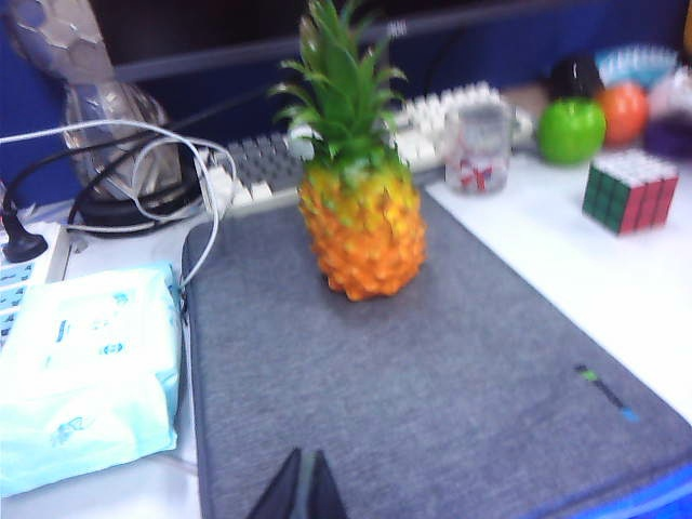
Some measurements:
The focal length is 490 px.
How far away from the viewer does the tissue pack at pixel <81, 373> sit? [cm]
32.2
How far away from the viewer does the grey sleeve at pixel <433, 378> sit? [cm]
32.9
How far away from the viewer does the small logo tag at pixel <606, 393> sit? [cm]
30.4
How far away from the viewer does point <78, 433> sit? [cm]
29.3
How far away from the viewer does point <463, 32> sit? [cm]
72.8
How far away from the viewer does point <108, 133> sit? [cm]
54.0
